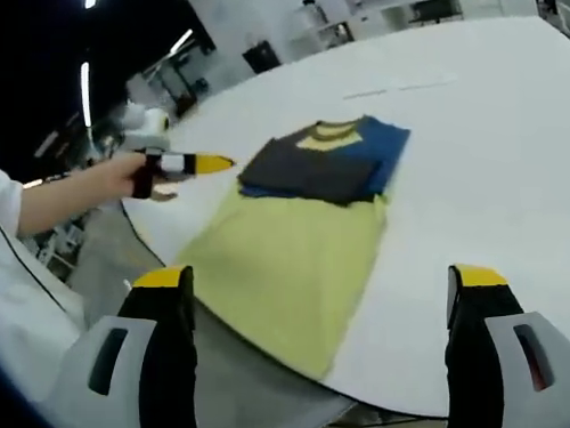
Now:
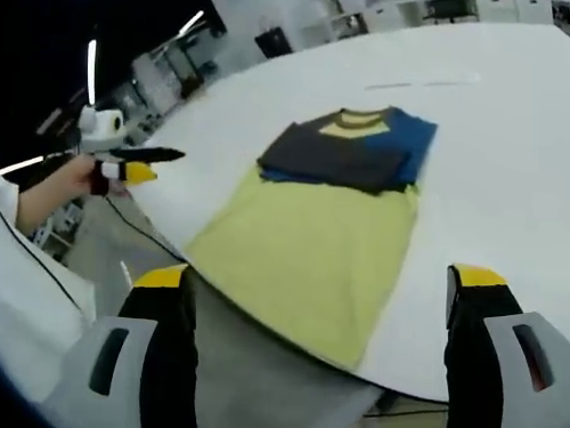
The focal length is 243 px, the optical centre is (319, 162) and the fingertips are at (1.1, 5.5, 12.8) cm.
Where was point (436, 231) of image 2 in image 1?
[404, 239]
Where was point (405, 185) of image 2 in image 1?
[373, 195]
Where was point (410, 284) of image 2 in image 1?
[380, 293]
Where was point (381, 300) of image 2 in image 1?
[349, 311]
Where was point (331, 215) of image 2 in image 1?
[302, 228]
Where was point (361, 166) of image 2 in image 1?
[333, 178]
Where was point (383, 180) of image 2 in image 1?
[352, 191]
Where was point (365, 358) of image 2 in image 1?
[333, 367]
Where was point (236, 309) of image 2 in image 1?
[220, 322]
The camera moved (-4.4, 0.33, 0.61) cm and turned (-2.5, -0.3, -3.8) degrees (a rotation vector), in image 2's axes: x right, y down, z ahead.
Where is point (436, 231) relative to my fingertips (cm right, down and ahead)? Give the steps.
Same point in image 1: (404, 239)
Lens distortion: too large to triangulate
Depth by eye ≈ 25.8 cm
Right of the camera ≈ 13.9 cm
Down from the camera ≈ 8.2 cm
Offset = (right, down, depth) - fingertips = (13.9, 8.2, 25.8) - (1.1, 5.5, 12.8) = (12.8, 2.7, 13.0) cm
Between the fingers? no
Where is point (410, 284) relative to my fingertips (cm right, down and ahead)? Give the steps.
Same point in image 1: (380, 293)
Lens distortion: too large to triangulate
Depth by eye ≈ 22.3 cm
Right of the camera ≈ 9.8 cm
Down from the camera ≈ 13.1 cm
Offset = (right, down, depth) - fingertips = (9.8, 13.1, 22.3) - (1.1, 5.5, 12.8) = (8.7, 7.6, 9.5) cm
Between the fingers? no
